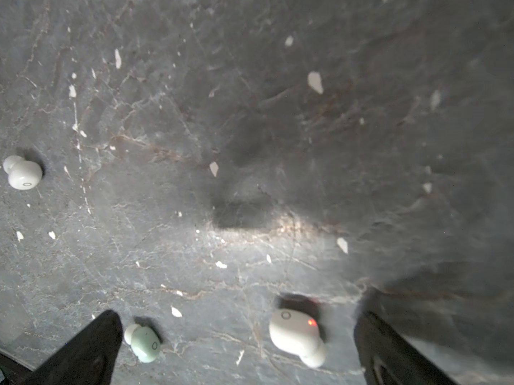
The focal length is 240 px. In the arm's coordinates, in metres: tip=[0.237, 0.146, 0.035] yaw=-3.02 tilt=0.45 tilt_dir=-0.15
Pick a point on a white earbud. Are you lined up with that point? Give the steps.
White earbud: pixel (294, 329)
Spot straight below the gripper: (258, 280)
Offset right in the image ≈ 0.020 m
Offset up in the image ≈ -0.011 m
Image right, in the arm's axes = (cos(yaw), sin(yaw)) = (cos(-3.02), sin(-3.02)) = (-0.993, -0.121)
Image up, in the arm's axes = (-sin(yaw), cos(yaw)) = (0.121, -0.993)
Move = offset right * image right + offset up * image up = 0.020 * (-0.993, -0.121) + (-0.011) * (0.121, -0.993) = (-0.021, 0.009) m
New position = tip + move = (0.237, 0.146) + (-0.021, 0.009) = (0.216, 0.155) m
Distance to move = sqrt((-0.021)^2 + 0.009^2) = 0.023 m
Lined up (within 0.02 m)? 0.023 >= 0.02, so no
